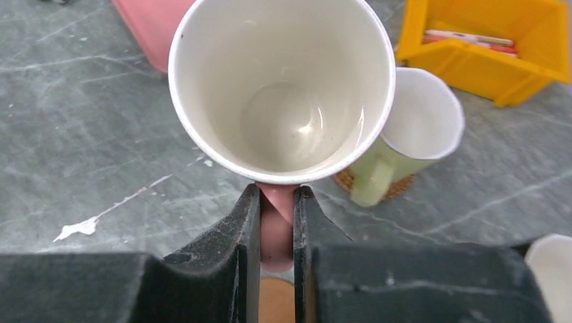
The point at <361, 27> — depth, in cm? Approx. 13.3 centimetres.
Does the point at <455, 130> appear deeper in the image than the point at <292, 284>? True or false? False.
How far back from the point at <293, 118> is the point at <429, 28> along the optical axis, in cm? Approx. 26.9 centimetres.
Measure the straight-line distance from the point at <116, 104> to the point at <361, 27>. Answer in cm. Approx. 32.0 centimetres.
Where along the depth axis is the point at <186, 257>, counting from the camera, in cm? Approx. 7.5 centimetres.
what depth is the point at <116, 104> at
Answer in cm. Approx. 37.6 centimetres.
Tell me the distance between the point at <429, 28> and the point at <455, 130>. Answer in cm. Approx. 24.1 centimetres.
